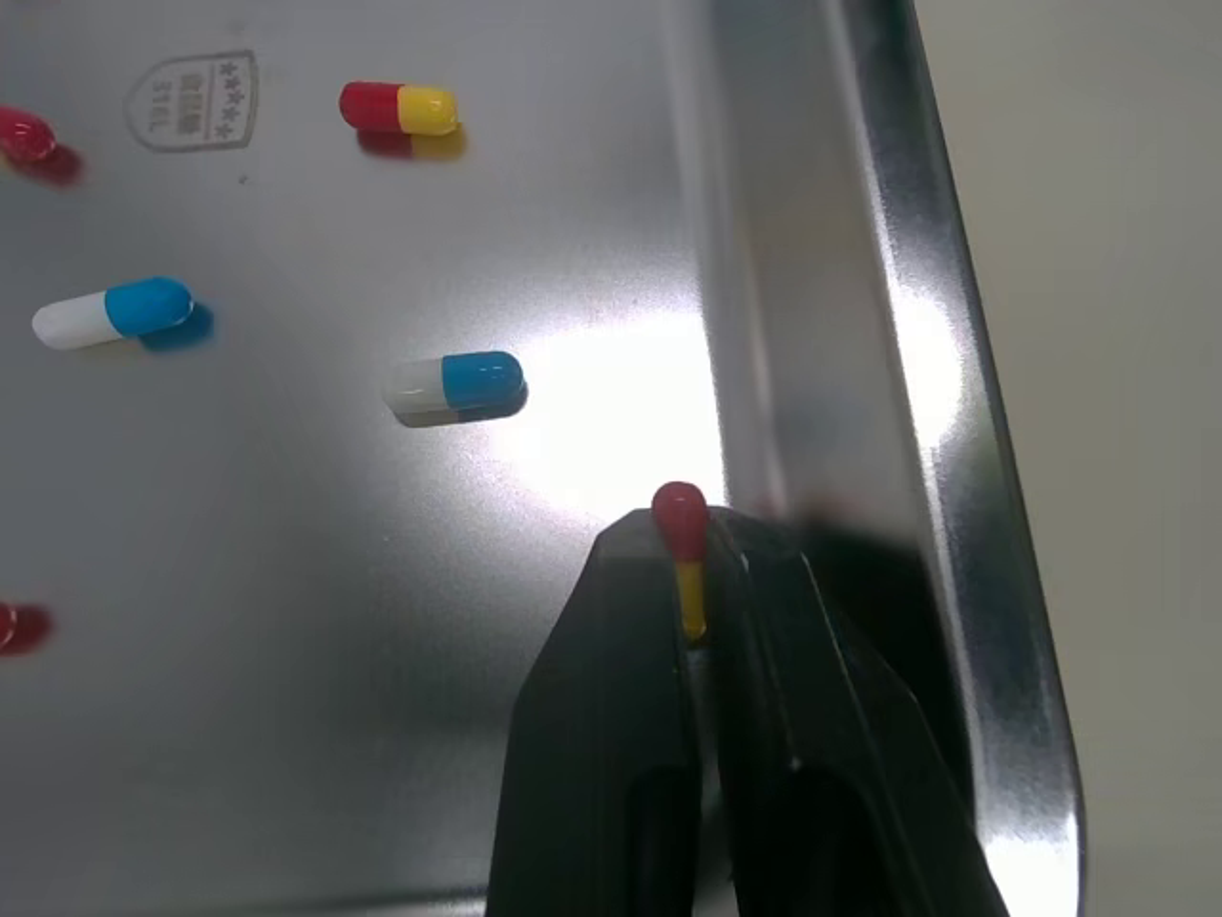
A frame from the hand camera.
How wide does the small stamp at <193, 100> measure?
0.9 inches
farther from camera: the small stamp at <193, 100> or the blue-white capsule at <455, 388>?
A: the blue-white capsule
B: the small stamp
B: the small stamp
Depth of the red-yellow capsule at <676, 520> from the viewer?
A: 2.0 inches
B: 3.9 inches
B: 3.9 inches
